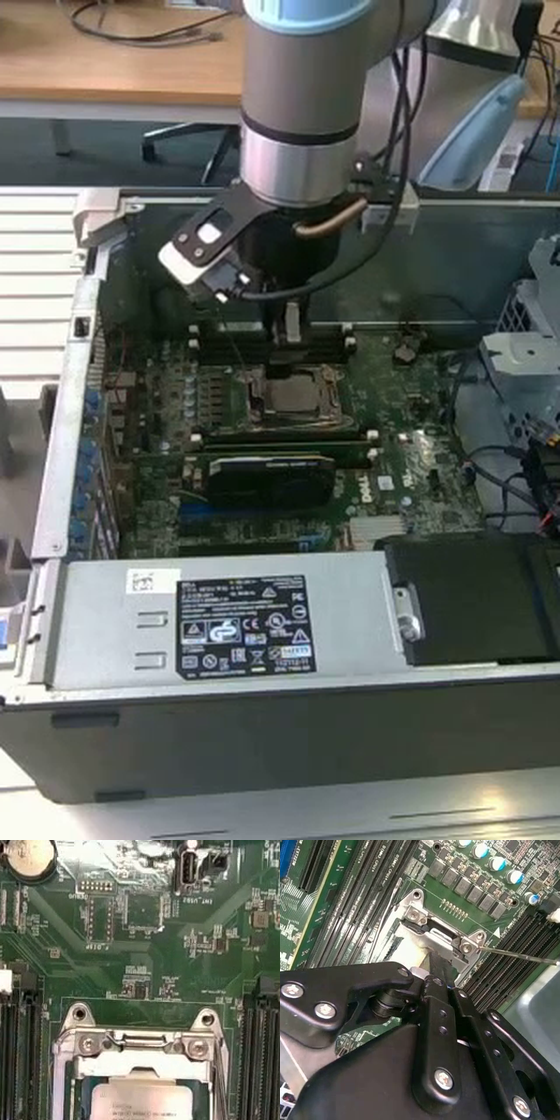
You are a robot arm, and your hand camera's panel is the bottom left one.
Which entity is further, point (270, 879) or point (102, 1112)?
point (270, 879)

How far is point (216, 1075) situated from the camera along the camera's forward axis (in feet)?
0.612

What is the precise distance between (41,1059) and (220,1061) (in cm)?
7.8

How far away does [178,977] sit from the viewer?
0.189m

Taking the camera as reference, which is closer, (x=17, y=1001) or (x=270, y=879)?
(x=17, y=1001)

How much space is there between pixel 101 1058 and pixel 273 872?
0.112 meters

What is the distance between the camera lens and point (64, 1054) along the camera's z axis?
180 mm

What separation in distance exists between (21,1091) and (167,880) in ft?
0.368

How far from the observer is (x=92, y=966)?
186 mm

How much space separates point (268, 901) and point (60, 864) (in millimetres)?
93

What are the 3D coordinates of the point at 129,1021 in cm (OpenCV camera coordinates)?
(-0.5, 1.9, 18.6)

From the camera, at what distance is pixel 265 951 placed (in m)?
0.194

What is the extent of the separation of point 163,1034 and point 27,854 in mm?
95

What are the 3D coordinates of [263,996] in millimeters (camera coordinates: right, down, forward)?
(50, 7, 177)

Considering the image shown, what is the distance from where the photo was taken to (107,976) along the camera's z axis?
0.186 meters

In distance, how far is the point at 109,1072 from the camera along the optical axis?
17.7cm

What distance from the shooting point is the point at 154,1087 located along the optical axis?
0.178 m

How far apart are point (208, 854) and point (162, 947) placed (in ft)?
0.140

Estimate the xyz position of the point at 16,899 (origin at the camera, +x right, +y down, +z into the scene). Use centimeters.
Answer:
(-5.3, -3.5, 18.4)

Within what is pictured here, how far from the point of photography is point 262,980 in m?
0.174
